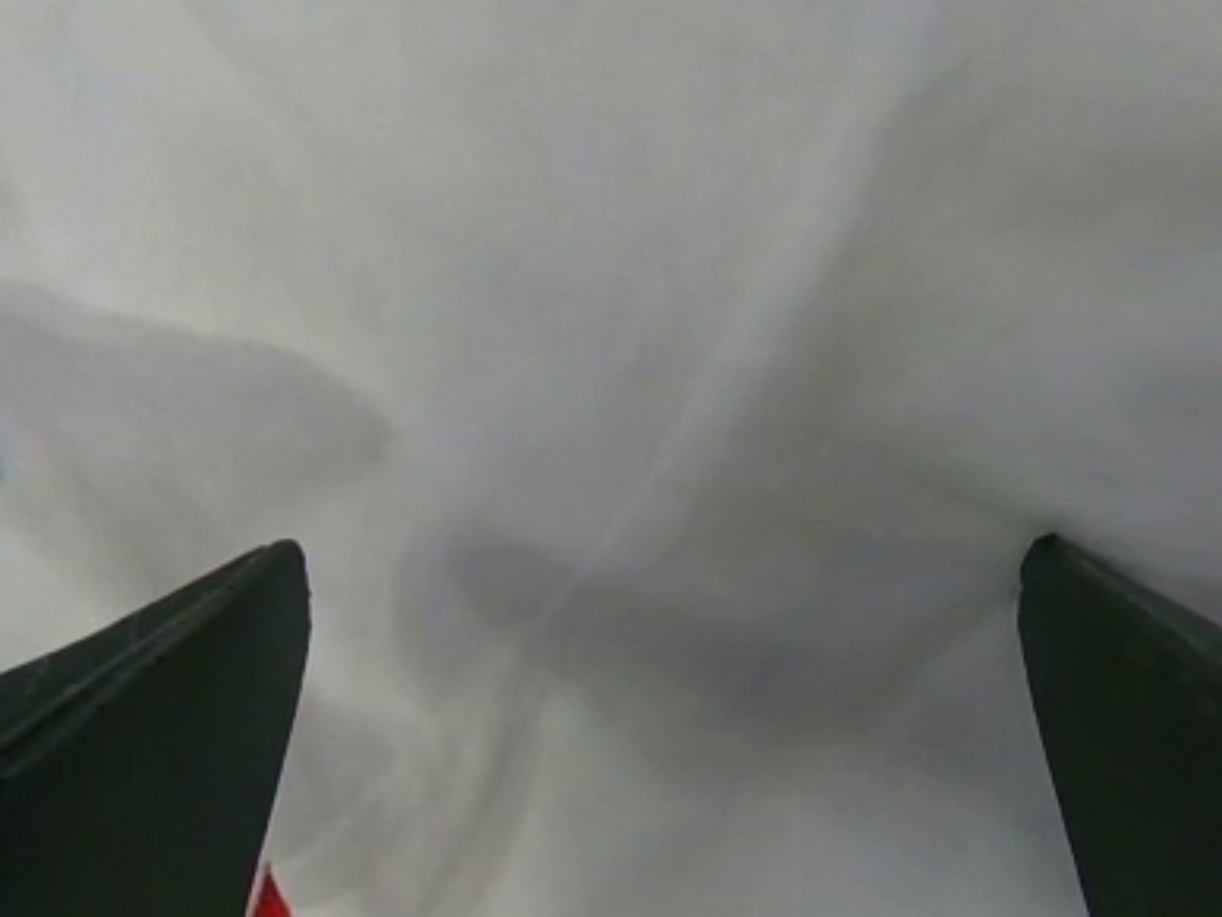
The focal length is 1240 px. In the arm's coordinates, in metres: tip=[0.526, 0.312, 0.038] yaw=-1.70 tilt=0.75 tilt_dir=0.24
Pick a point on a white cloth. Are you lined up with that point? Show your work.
White cloth: at (672, 146)
Spot straight below the gripper: (711, 526)
Gap right in the image: about -0.005 m
Gap up in the image: about 0.051 m
Image right, in the arm's axes = (cos(yaw), sin(yaw)) = (cos(-1.70), sin(-1.70)) = (-0.129, -0.992)
Image up, in the arm's axes = (-sin(yaw), cos(yaw)) = (0.992, -0.129)
Move = gap right * image right + gap up * image up = -0.005 * (-0.129, -0.992) + 0.051 * (0.992, -0.129) = (0.051, -0.002) m
New position = tip + move = (0.526, 0.312) + (0.051, -0.002) = (0.577, 0.310) m
Length of the move = sqrt(0.051^2 + (-0.002)^2) = 0.051 m
Lined up (within 0.02 m)? 0.051 >= 0.02, so no
